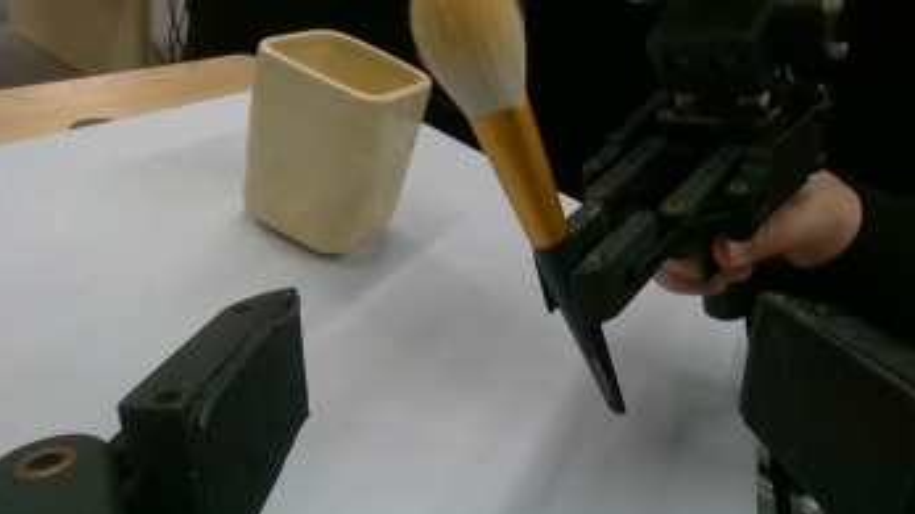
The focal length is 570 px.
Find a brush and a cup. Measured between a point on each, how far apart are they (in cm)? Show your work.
Brush: at (468, 32), depth ≈ 12.7 cm
Cup: at (341, 98), depth ≈ 30.1 cm
Offset across the image ≈ 8.4 cm
Depth offset = 30.1 − 12.7 = 17.4 cm
Total distance = √(offset across the image² + depth offset²) = √(8.4² + 17.4²) = 19.3 cm
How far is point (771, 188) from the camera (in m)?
0.202
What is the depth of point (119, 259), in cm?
30.9
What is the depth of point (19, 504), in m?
0.058
